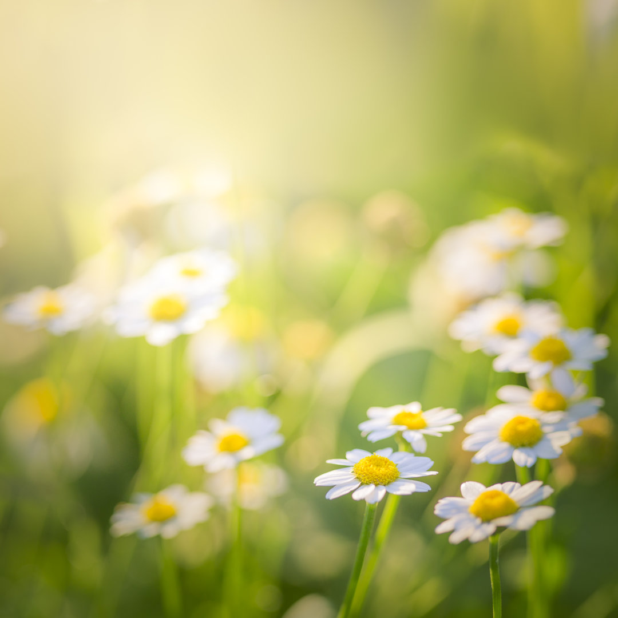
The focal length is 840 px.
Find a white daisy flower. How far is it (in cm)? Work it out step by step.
Location: (376, 474)
Endpoints: (313, 480), (437, 472)
Apparent size = sqrt((437 - 313)^2 + (480 - 472)^2) = 124 px
Physical size: about 2.2 cm
Depth = focal length * physical size / apparent size = 840 * 2.2 / 124 = 14.9 cm
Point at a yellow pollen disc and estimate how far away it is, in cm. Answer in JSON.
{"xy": [493, 505], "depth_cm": 13.9}
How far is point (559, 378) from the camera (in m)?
0.173
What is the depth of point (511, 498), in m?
0.141
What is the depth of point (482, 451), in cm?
15.4
